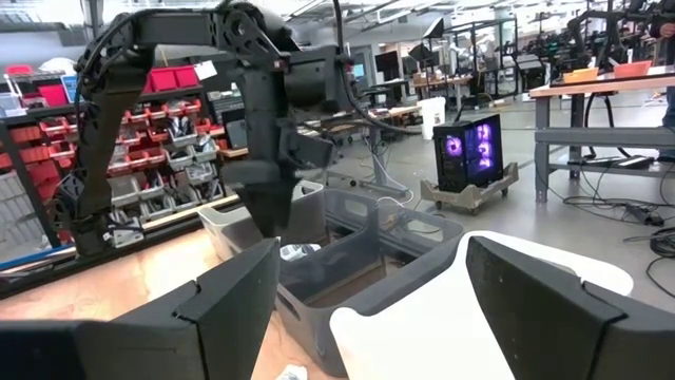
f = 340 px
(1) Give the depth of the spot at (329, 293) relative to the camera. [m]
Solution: 0.447m
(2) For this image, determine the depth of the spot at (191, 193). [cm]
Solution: 186.8cm
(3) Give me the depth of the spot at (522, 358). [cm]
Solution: 7.9cm
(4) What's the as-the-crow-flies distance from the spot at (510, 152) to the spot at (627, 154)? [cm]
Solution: 94.6cm
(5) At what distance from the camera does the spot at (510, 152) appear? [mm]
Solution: 3182mm
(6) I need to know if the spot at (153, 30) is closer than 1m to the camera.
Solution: Yes
